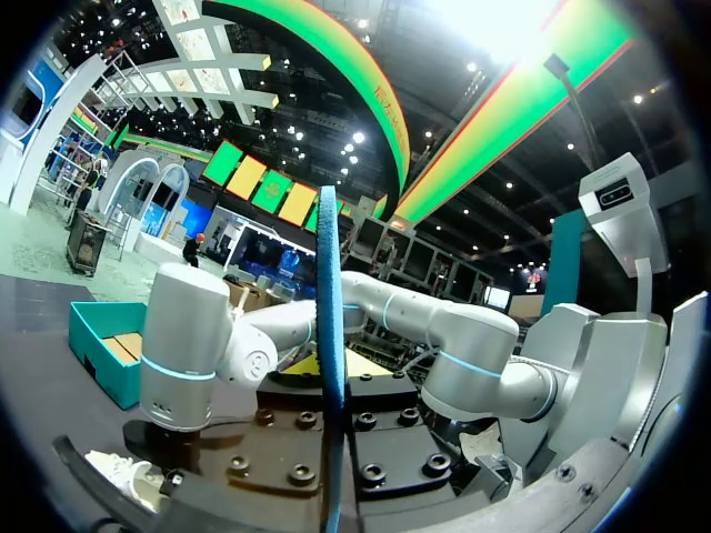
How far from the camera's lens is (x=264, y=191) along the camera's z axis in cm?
686.7

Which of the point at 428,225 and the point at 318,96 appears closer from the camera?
the point at 318,96

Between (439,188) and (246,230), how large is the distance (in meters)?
5.442

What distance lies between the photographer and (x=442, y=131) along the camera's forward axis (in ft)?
14.746

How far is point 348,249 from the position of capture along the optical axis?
239.8cm

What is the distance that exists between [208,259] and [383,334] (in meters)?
5.914

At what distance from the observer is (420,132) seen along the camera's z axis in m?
4.833

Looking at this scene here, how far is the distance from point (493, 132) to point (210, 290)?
14.548ft

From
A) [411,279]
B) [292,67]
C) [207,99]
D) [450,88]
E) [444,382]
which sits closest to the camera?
[444,382]

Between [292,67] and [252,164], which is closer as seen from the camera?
[292,67]

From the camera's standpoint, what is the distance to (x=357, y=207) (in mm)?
7401

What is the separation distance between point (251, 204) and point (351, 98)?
4.508 meters

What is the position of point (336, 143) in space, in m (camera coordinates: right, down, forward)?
(-0.303, -3.488, 6.123)

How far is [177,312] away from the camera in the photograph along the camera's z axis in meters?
0.187

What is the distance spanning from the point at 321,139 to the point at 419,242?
5.242 metres

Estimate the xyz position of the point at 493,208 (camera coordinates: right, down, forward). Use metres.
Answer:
(4.297, -1.668, 5.763)

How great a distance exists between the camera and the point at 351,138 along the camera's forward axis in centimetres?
571.4

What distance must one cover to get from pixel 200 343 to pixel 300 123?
274.81 inches

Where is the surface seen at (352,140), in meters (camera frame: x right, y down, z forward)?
(0.165, -3.394, 5.768)

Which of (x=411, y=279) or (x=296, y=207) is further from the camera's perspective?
(x=296, y=207)

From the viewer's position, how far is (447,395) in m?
0.288

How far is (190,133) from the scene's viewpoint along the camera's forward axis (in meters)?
6.298

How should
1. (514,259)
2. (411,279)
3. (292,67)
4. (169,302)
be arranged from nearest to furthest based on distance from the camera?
(169,302), (411,279), (292,67), (514,259)
